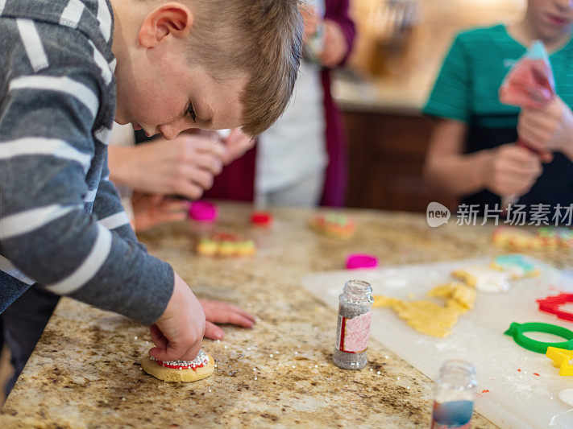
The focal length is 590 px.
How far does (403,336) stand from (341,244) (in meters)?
0.47

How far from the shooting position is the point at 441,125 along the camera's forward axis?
157 cm

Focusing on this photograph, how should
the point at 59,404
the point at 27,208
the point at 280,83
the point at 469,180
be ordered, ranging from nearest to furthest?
the point at 27,208 < the point at 59,404 < the point at 280,83 < the point at 469,180

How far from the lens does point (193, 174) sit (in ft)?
3.82

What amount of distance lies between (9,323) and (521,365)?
83 cm

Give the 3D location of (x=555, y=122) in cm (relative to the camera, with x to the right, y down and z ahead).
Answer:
(49, -17, 107)

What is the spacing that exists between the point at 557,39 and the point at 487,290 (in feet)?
1.54

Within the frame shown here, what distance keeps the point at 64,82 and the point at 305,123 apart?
1.28m

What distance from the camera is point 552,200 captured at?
46.5 inches

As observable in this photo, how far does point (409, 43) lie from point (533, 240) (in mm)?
2235

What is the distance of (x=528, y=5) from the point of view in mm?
1122

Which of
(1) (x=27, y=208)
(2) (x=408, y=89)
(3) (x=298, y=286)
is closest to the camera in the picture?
(1) (x=27, y=208)

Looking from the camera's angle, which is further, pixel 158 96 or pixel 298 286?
pixel 298 286

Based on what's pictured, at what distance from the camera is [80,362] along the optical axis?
0.73m

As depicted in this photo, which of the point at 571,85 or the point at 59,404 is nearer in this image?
the point at 59,404

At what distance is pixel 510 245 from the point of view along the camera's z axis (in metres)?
1.39

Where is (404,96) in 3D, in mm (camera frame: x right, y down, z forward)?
(633, -633, 3141)

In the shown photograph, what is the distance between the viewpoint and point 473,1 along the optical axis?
10.9ft

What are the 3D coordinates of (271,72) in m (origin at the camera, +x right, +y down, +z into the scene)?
(-0.02, -0.18, 0.73)

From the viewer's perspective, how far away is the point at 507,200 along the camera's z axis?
1227 mm

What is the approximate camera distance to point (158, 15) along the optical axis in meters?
0.65

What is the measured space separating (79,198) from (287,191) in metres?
1.27

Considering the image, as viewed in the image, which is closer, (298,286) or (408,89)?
(298,286)
